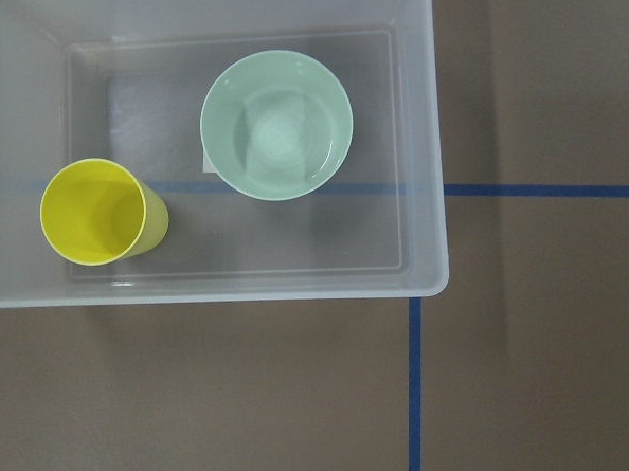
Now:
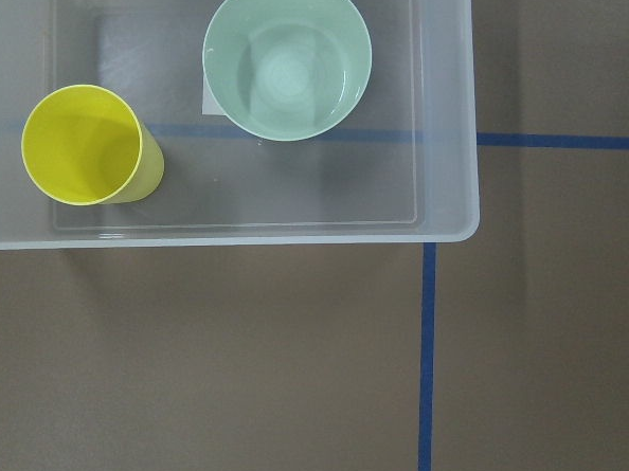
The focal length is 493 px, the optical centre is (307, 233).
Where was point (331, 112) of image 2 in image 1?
[320, 170]
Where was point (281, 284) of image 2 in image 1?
[277, 327]
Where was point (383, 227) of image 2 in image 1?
[371, 273]
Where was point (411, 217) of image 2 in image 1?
[396, 264]
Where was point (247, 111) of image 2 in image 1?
[243, 170]
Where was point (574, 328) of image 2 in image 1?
[553, 366]
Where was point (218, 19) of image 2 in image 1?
[215, 91]
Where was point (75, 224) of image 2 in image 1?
[90, 275]
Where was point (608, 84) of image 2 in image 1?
[579, 135]
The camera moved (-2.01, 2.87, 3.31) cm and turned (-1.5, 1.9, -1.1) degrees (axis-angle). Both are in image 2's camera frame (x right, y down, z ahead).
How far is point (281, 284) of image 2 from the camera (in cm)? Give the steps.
In image 1: (277, 327)
Lens distortion: small
Without the rotation = (277, 327) rotated by (1.5, -1.9, 1.1) degrees = (259, 313)
Parallax in y = 313 - 284 = 29 px
Pixels from centre = 313 - 233 = 80 px
Depth = (focal length × move down - pixels from centre × move ahead) / parallax = (493 × 2.87 - 80 × 3.31) / 29 = (1414.91 - 264.8) / 29 = 1150.11 / 29 = 39.7 cm
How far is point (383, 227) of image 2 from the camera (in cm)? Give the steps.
In image 1: (371, 273)
Lens distortion: small
Without the rotation = (371, 273) rotated by (1.5, -1.9, 1.1) degrees = (354, 261)
Parallax in y = 261 - 227 = 34 px
Pixels from centre = 261 - 233 = 28 px
Depth = (focal length × move down - pixels from centre × move ahead) / parallax = (493 × 2.87 - 28 × 3.31) / 34 = (1414.91 - 92.68) / 34 = 1322.23 / 34 = 38.9 cm
